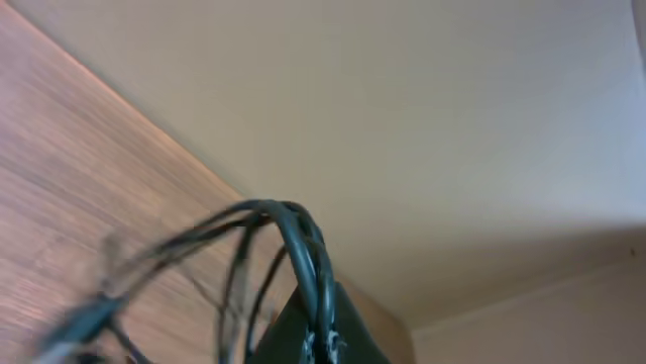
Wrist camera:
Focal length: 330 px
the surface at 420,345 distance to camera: 1.040m.
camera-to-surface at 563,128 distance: 0.638m.
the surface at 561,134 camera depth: 0.646m.
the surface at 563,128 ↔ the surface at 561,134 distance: 0.013m.
